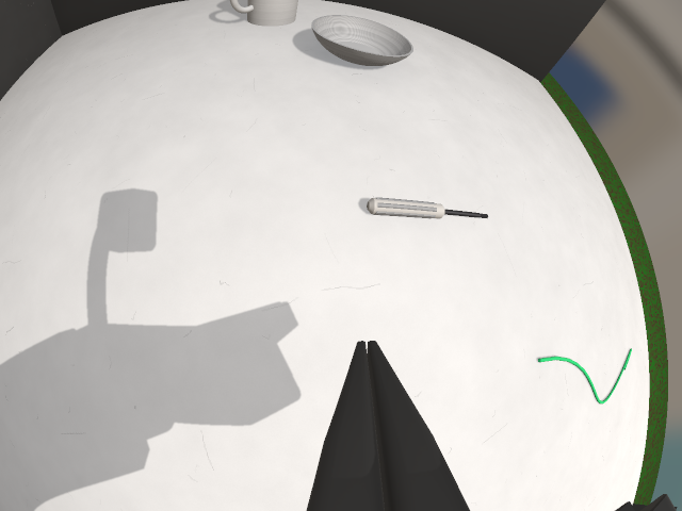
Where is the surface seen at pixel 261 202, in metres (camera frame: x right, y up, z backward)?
(-0.055, 0.036, -0.178)

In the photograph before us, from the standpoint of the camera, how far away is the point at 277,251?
0.552 feet

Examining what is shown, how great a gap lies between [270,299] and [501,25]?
2.357ft

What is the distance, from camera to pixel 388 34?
0.28 metres

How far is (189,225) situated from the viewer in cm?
16.1

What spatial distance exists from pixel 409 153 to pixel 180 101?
226mm

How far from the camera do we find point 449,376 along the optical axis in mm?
161

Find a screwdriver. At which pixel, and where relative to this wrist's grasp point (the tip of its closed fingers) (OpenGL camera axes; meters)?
(413, 209), offset (0.043, 0.073, -0.082)

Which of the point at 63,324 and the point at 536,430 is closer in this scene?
the point at 63,324

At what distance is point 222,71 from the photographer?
0.23 m

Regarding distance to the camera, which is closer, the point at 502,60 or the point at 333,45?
the point at 333,45

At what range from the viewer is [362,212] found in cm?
19.2

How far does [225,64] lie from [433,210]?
0.27 metres

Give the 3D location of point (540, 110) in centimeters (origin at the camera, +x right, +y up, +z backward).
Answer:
(40.5, 29.5, -38.6)

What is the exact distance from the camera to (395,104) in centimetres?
25.3

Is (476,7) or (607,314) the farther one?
(476,7)

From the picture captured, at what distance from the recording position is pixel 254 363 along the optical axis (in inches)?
5.54

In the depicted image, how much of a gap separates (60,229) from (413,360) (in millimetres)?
289

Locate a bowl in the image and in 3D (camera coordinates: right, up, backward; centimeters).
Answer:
[361, 39], at (2.9, 30.2, -29.3)
